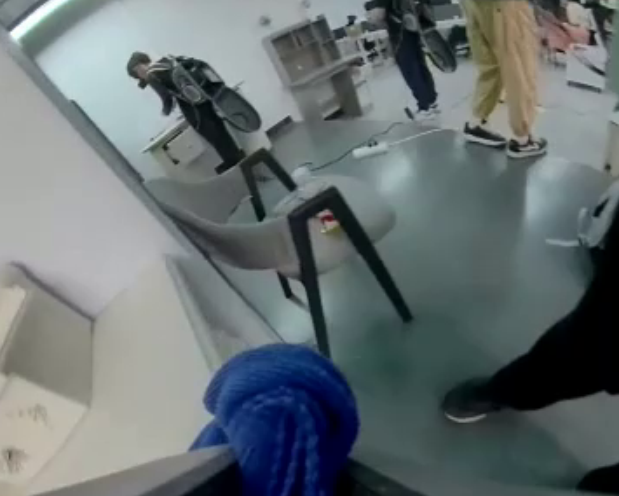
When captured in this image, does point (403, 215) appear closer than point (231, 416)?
No

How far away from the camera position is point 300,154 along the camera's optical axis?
2.524 meters

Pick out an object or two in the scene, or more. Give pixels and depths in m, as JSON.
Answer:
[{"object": "bunched blue cloth", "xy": [283, 463], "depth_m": 0.069}]

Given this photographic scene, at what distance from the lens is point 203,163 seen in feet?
8.036

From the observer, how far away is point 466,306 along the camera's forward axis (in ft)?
3.012

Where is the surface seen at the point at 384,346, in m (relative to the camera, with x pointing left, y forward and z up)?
(-0.279, 0.897, -0.345)

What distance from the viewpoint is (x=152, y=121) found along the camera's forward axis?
239.1cm

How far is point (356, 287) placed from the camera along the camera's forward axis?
1138mm

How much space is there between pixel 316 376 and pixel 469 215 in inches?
56.31

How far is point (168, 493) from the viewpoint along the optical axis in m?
0.047

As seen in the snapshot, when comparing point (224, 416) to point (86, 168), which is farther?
point (86, 168)

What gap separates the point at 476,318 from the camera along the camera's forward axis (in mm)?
868

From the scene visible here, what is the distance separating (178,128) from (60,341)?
253.6cm

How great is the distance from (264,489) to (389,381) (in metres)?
0.861

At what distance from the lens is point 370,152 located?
2008mm

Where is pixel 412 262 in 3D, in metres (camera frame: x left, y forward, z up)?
(-0.452, 1.149, -0.054)

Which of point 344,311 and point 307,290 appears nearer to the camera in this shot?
point 307,290

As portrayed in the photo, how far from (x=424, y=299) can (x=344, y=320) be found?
1.075ft
